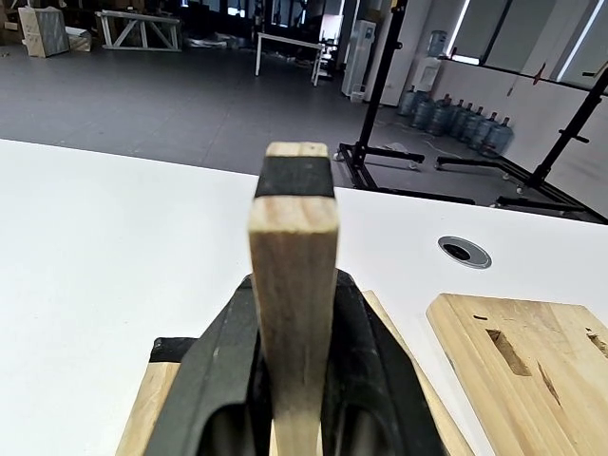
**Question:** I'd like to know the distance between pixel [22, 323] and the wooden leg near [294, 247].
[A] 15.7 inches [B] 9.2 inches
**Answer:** B

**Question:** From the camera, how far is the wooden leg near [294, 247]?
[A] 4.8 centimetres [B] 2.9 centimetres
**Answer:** A

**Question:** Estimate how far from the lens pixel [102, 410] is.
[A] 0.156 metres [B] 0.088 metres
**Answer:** A

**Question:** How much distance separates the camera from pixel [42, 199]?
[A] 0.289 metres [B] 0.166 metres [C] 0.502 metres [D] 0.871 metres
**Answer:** A

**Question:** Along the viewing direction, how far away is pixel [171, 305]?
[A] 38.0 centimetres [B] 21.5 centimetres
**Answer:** B

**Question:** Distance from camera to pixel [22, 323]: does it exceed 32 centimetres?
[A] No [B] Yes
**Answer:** A

